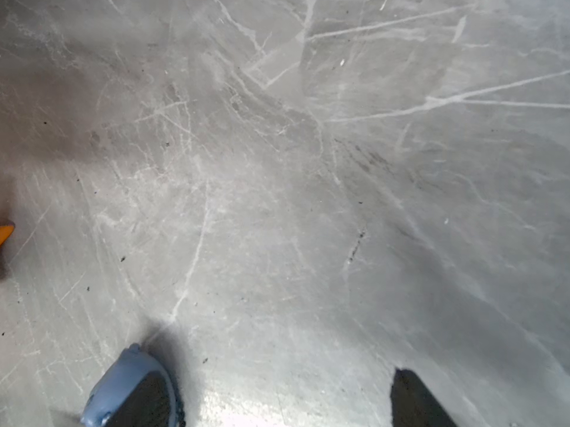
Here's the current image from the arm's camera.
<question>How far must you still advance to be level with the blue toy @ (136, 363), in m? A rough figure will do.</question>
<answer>0.05 metres.</answer>
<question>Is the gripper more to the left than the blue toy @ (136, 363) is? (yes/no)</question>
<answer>No.</answer>
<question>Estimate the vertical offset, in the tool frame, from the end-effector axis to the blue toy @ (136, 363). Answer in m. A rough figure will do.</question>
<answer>0.06 metres down.</answer>
